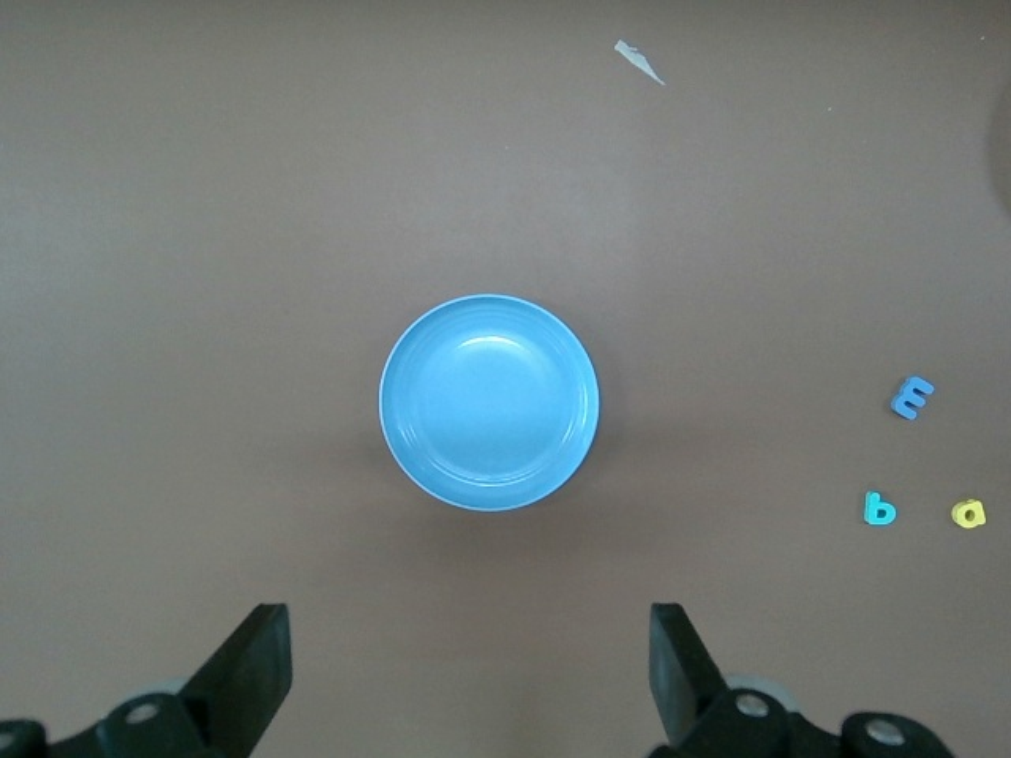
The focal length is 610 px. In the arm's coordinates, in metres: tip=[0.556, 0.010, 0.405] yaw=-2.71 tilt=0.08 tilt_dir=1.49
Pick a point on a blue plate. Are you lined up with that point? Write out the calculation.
Blue plate: pixel (490, 398)
Where the gripper would land: (516, 384)
Offset right in the picture ~ -0.024 m
Offset up in the picture ~ -0.012 m
Picture right, in the arm's axes = (cos(yaw), sin(yaw)) = (cos(-2.71), sin(-2.71)) = (-0.908, -0.418)
Picture up, in the arm's axes = (-sin(yaw), cos(yaw)) = (0.418, -0.908)
Move = offset right * picture right + offset up * picture up = -0.024 * (-0.908, -0.418) + (-0.012) * (0.418, -0.908) = (0.017, 0.021) m
Goal = tip + move = (0.556, 0.010) + (0.017, 0.021) = (0.573, 0.031) m
Distance to move = sqrt(0.017**2 + 0.021**2) = 0.027 m
Lined up (within 0.02 m)? 0.027 >= 0.02, so no
